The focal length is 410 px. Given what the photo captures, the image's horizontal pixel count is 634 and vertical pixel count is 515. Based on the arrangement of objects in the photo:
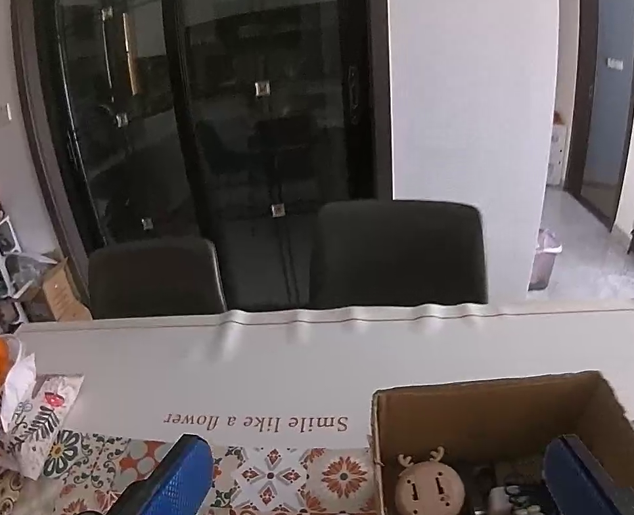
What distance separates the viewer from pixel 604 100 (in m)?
2.750

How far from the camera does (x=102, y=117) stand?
1.593 meters

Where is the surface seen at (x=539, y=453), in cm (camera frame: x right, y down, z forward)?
(26.2, 22.9, 38.6)

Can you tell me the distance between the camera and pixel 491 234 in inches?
59.69

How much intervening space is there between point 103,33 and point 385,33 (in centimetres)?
120.1

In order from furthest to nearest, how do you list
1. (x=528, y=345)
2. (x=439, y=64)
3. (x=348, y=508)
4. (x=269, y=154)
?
(x=269, y=154) > (x=439, y=64) > (x=528, y=345) > (x=348, y=508)

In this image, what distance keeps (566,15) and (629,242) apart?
2.203m

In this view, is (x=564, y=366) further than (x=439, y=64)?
No

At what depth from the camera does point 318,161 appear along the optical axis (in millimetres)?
1566

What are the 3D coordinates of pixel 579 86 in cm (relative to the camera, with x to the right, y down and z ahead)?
(218.1, -162.2, 277.9)

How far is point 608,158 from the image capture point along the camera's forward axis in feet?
9.691

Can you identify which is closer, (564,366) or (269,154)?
(564,366)

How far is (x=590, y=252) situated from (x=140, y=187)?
2654 millimetres

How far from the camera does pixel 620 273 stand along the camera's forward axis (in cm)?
197.9

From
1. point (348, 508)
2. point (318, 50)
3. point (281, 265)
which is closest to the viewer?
point (348, 508)

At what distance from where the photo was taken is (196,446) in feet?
0.348

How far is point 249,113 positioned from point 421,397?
1403 mm

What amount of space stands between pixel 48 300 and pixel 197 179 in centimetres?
95.0

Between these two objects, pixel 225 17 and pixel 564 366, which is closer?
pixel 564 366

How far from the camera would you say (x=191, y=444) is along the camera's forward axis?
106mm

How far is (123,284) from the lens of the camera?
845 millimetres

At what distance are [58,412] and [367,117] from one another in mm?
1315

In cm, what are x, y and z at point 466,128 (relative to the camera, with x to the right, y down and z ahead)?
(51.3, -48.0, 133.2)
